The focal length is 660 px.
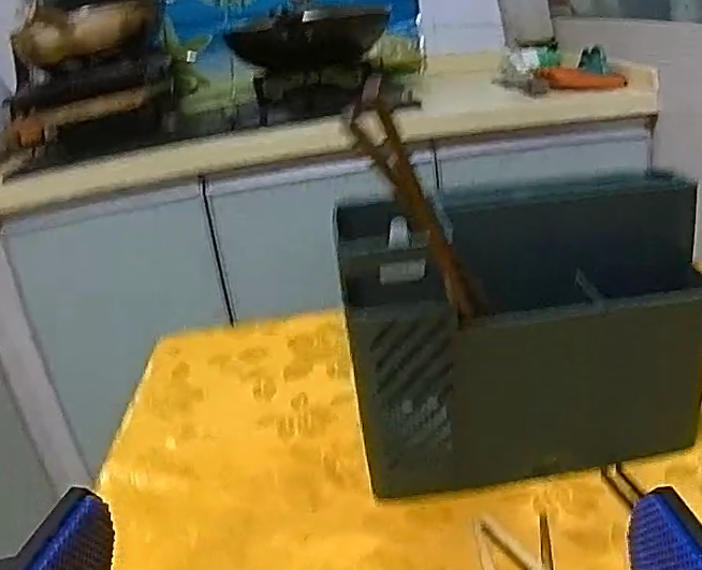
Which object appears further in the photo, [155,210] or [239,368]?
[155,210]

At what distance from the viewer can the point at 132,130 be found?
116.1 cm

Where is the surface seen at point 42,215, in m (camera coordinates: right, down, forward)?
(-0.505, -0.118, 0.998)

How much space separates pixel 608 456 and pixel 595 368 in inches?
2.71

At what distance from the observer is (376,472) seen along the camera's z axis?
37.0 cm

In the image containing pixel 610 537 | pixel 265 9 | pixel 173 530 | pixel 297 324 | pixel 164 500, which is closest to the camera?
pixel 610 537

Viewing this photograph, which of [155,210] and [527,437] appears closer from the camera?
[527,437]

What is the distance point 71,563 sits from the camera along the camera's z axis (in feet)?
0.302

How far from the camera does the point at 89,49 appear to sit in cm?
109.2

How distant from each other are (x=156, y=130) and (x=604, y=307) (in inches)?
38.47

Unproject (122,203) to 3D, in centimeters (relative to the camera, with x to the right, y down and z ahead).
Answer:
(-36.1, -13.1, 100.2)

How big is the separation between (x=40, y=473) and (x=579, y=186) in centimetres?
116.8

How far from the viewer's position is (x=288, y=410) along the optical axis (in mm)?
483

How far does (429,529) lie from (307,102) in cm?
96.1

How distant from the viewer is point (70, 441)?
1169 mm

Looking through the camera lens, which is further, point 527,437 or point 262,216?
point 262,216

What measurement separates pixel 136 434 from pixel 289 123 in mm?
688

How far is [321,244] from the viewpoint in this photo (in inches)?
41.65

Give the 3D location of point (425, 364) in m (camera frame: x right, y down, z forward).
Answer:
(0.038, 0.041, 0.338)

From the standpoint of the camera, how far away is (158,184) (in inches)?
39.49

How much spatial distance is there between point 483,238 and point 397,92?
36.94 inches

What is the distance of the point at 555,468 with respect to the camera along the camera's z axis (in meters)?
0.370

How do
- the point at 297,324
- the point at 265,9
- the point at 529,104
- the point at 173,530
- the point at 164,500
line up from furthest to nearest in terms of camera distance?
the point at 265,9
the point at 529,104
the point at 297,324
the point at 164,500
the point at 173,530
